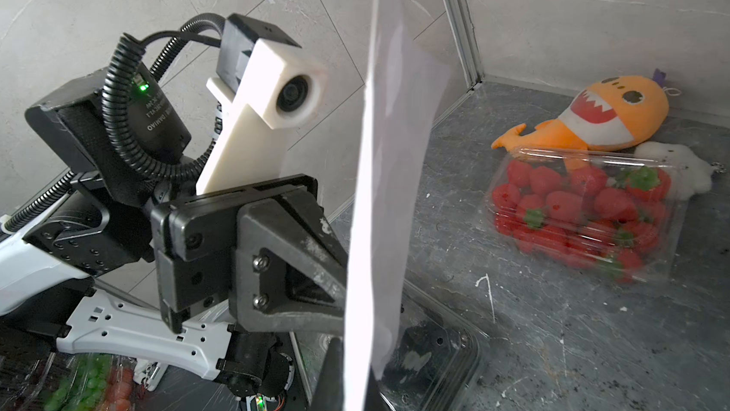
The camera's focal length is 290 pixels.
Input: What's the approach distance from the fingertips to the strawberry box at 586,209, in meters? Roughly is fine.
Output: 0.26 m.
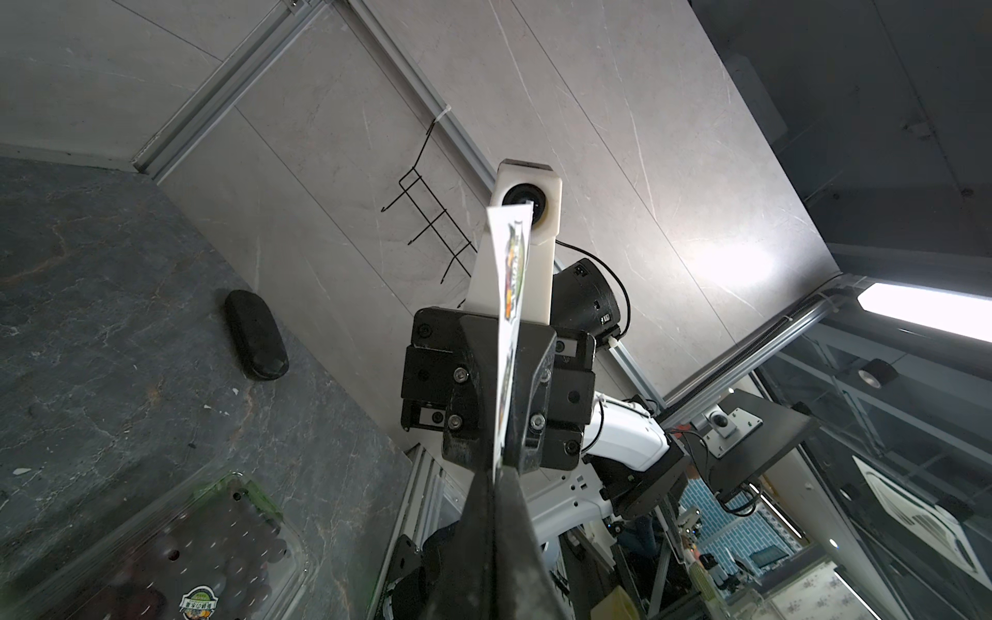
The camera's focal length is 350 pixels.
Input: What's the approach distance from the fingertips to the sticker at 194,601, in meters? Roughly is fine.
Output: 0.07 m.
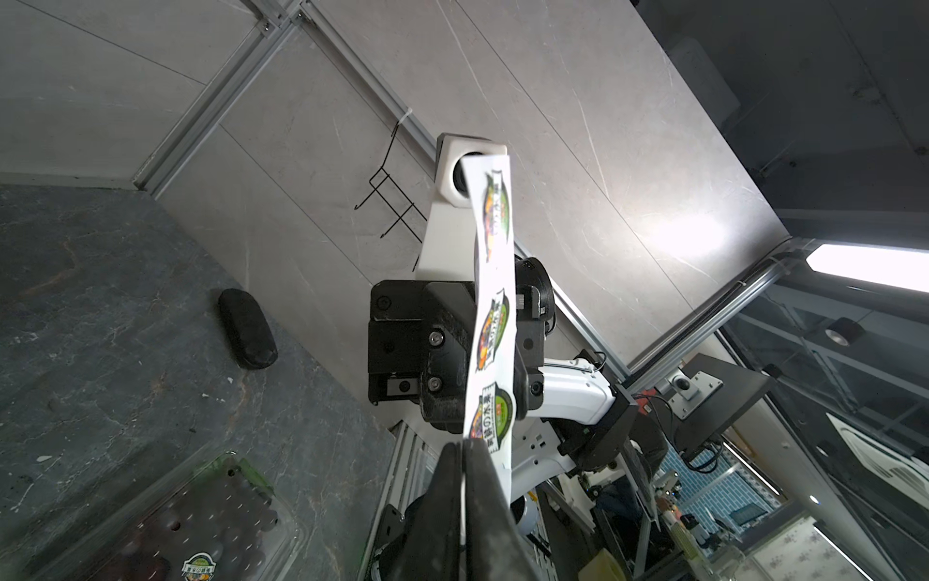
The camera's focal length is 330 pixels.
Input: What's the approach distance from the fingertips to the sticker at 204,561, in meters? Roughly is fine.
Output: 0.09 m.
